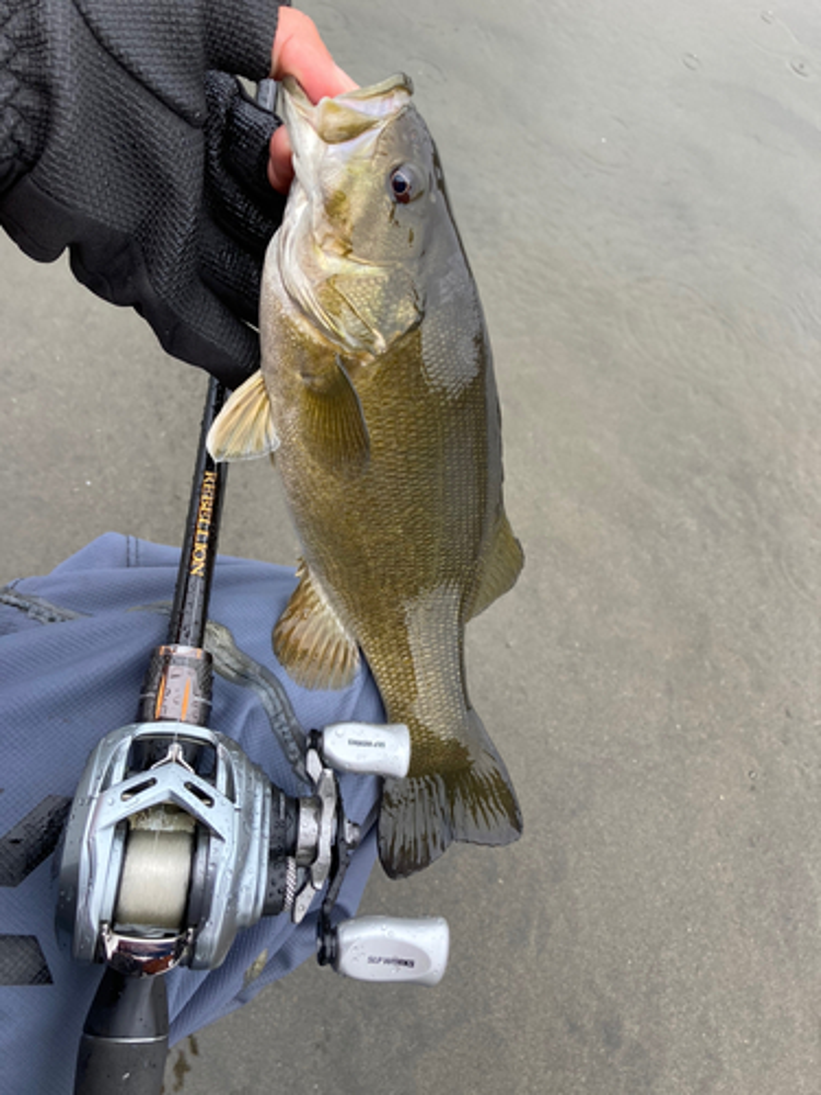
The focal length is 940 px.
Of the pair the baitcasting reel at (224, 853) and point (235, 158), the one farther out is point (235, 158).
Between the baitcasting reel at (224, 853) and the olive green fish body at (386, 456), the distance is 15.0 cm.
In the real scene, point (99, 782) and point (235, 158) are separated by 21.8 cm, point to point.
From the viewpoint of this photo, point (99, 782) is 23.9 cm away.
